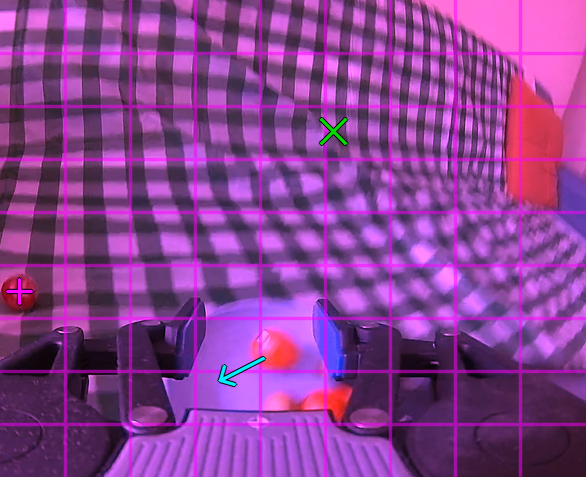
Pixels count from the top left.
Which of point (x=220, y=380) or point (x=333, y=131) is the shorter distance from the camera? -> Point (x=220, y=380).
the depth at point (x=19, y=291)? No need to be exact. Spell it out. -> Twenty-six centimetres.
